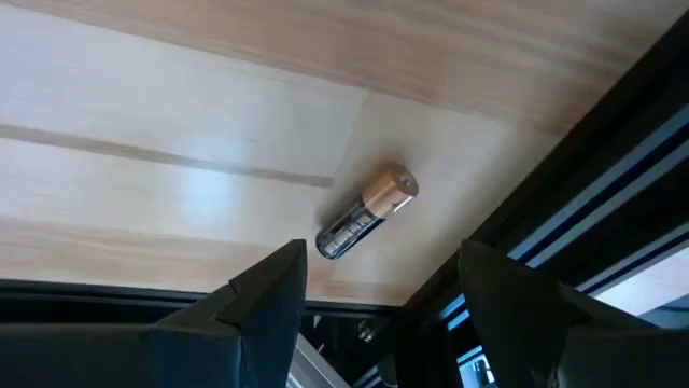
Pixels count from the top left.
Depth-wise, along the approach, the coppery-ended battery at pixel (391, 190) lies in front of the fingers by 0.02 metres.
